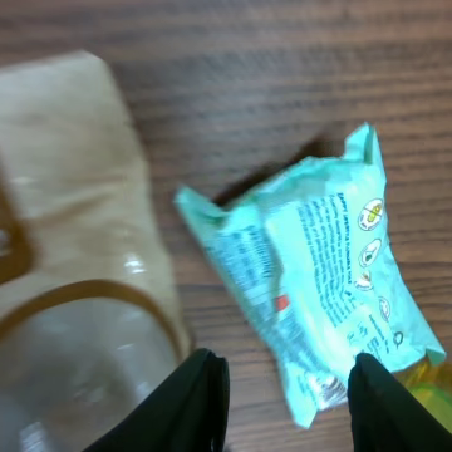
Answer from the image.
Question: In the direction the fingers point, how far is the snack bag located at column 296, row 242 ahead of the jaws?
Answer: 6.2 cm or so.

